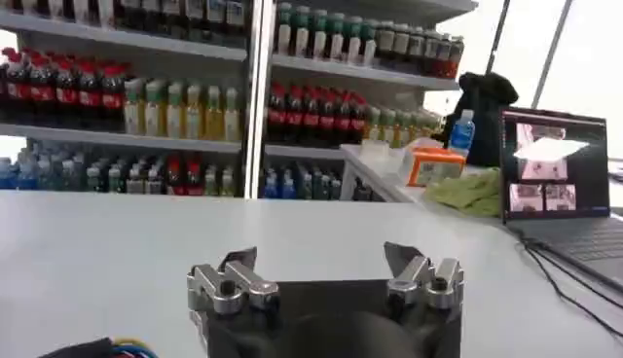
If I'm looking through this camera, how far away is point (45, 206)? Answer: 0.48 m
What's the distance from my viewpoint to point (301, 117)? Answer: 1.36 m
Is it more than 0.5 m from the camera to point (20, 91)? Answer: yes
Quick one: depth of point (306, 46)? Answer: 1.31 m
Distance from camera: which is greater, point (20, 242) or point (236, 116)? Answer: point (236, 116)
